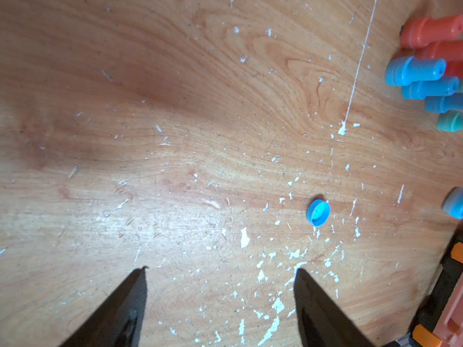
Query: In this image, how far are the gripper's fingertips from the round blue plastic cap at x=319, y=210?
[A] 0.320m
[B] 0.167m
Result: B
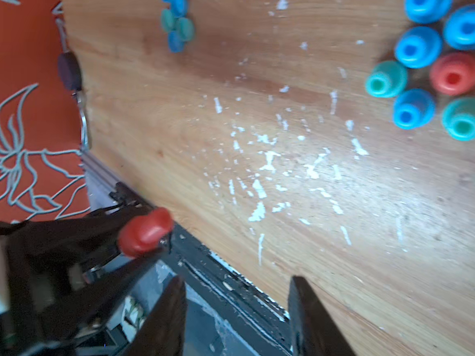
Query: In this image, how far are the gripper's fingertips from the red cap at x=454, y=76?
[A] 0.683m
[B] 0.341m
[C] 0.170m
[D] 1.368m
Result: C
